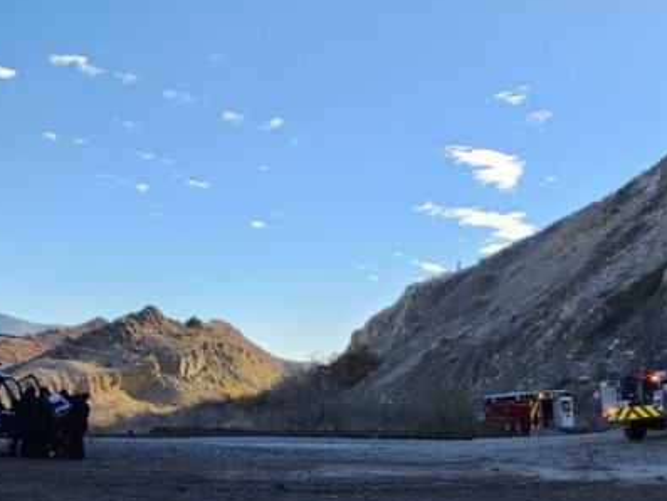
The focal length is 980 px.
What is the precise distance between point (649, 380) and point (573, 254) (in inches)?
1285

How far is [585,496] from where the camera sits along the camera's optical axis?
1503cm

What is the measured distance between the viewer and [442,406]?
4596 centimetres

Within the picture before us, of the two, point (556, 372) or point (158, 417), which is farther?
point (158, 417)

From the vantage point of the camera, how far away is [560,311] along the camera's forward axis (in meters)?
48.8

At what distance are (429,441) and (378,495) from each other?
18101mm

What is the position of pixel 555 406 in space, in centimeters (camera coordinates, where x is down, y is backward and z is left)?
(589, -3627, -841)

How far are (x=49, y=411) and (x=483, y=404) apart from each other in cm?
2602

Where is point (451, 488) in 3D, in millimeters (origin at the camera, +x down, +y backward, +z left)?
(4179, -16907, -2075)

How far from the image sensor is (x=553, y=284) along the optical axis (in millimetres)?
55127

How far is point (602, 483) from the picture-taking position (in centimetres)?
1739

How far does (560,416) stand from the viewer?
36.0m

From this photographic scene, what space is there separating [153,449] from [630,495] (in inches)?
631

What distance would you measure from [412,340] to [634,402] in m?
44.9

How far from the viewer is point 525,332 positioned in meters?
50.9

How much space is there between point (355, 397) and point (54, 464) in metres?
43.6

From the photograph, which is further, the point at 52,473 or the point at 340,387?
the point at 340,387

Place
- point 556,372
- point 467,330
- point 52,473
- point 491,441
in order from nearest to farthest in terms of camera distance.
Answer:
point 52,473
point 491,441
point 556,372
point 467,330

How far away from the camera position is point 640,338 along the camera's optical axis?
3968cm

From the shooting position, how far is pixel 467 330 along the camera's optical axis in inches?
2413

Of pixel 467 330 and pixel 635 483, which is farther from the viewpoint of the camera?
pixel 467 330

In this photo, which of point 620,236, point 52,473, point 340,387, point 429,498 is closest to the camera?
point 429,498

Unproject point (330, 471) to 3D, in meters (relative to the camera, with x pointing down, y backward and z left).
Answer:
(4.75, -20.89, 0.05)
